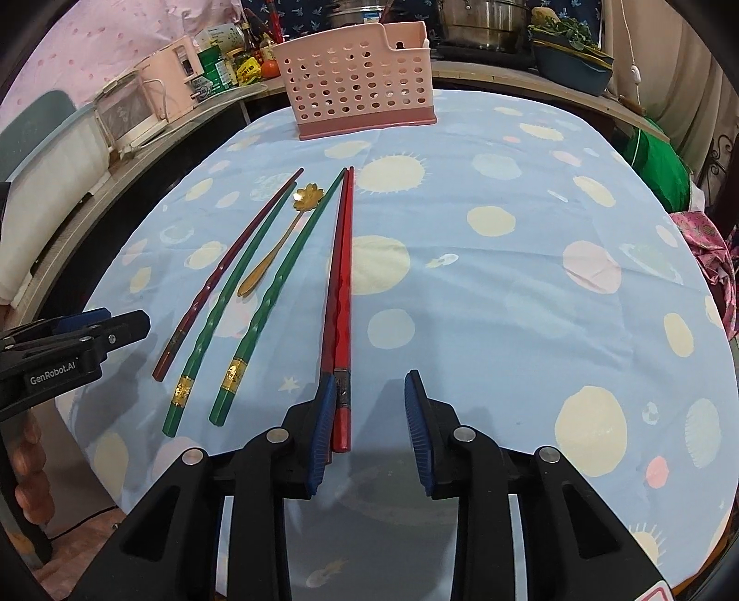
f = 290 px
Point x=448, y=376 lies at roughly 13.0 cm from the camera.
In this image, the depth of point x=444, y=253 is roughly 17.2 cm.
Looking through the camera, point x=159, y=139 is about 36.5 cm away.
Looking through the camera, point x=445, y=175 is about 22.0 cm away.
Taking depth into account, point x=521, y=166 and point x=592, y=353 are 19.1 cm apart.
